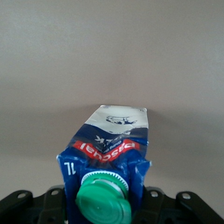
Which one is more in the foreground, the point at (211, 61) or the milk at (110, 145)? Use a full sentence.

Of the two, the point at (211, 61) and the milk at (110, 145), the one nearest the camera is the milk at (110, 145).

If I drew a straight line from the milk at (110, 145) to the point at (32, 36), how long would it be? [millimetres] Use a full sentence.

The actual distance between the milk at (110, 145) and the point at (32, 36) is close to 248 millimetres.

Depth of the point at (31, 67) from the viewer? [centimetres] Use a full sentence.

Along the camera's viewing axis, the point at (31, 67) is 30.7 centimetres out.

